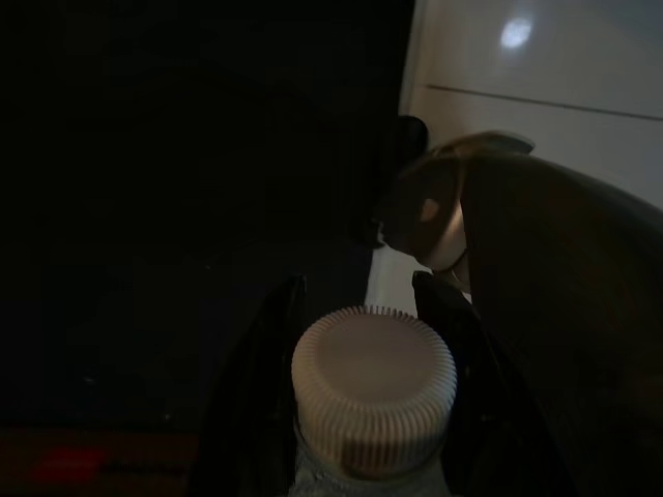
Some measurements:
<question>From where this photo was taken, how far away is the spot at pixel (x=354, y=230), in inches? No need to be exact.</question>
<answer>25 inches</answer>
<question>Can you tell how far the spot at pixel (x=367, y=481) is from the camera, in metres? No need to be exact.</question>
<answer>0.07 metres</answer>
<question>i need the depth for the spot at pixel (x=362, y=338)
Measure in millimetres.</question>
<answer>76 millimetres</answer>
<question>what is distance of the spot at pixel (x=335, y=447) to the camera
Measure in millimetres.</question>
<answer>66 millimetres</answer>
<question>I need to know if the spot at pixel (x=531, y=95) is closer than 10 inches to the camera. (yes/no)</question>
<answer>No</answer>
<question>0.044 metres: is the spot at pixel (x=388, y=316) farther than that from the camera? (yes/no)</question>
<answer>Yes</answer>
